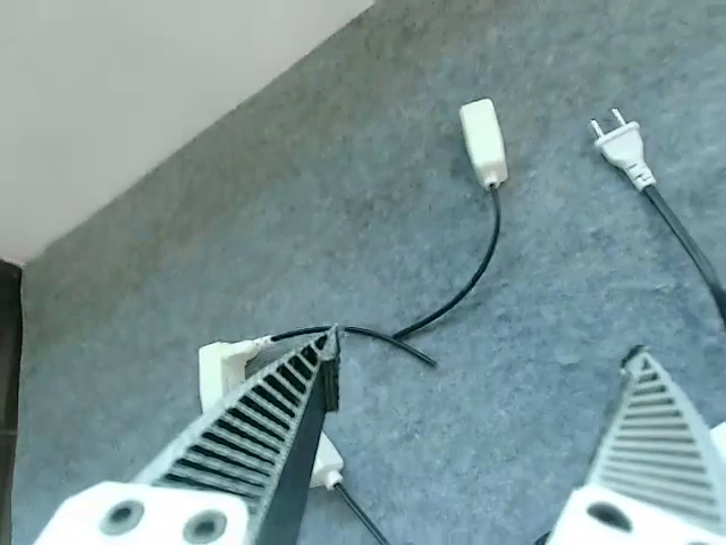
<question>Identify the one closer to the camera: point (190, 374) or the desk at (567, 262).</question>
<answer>The closer one is the desk at (567, 262).</answer>
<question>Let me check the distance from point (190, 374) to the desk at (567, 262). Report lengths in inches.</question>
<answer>I get 11.6 inches.</answer>
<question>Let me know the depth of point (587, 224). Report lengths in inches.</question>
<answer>Somewhere near 11.6 inches.</answer>
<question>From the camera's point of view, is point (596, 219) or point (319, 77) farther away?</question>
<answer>Point (319, 77).</answer>
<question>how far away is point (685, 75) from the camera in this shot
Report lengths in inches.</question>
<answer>11.6 inches, roughly.</answer>
